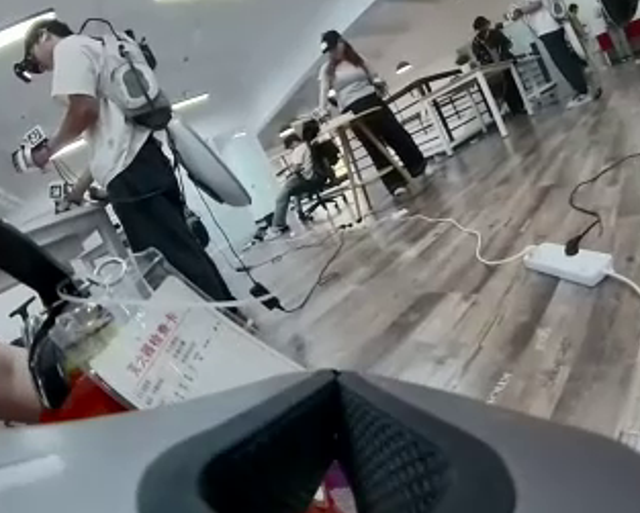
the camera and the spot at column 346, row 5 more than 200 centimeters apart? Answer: Yes
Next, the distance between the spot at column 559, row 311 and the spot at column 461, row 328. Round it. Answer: 22 centimeters
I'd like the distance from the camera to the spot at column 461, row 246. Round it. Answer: 104 centimeters
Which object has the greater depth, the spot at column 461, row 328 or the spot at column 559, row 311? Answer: The spot at column 461, row 328
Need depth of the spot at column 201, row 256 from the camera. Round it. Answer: 108 centimeters
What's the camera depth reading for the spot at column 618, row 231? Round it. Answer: 59 centimeters
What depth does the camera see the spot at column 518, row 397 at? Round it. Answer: 42 centimeters
